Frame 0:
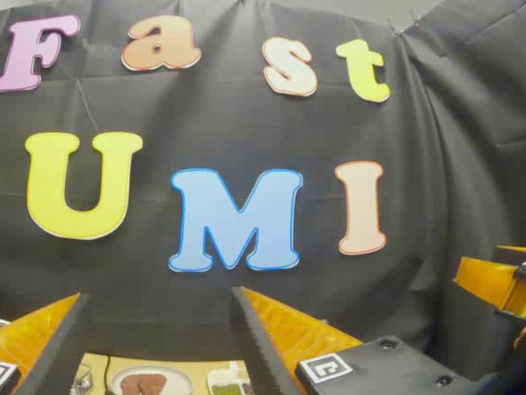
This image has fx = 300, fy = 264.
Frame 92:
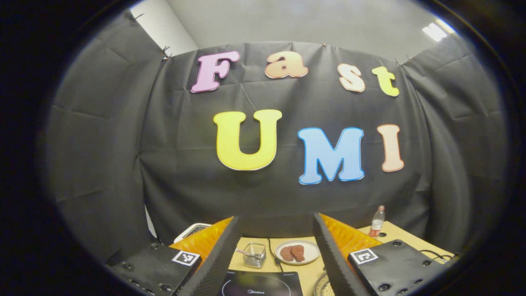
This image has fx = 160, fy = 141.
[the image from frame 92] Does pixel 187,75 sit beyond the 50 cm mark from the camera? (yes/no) yes
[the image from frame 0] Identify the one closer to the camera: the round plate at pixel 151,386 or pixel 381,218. the round plate at pixel 151,386
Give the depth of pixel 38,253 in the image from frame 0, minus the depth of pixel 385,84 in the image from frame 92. -13 cm
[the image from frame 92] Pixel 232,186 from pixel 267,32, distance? 238 cm
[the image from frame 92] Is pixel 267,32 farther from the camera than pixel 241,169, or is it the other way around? pixel 267,32
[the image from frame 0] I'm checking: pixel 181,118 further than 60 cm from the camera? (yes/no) yes
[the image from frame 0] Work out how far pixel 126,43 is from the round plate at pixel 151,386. 116 cm
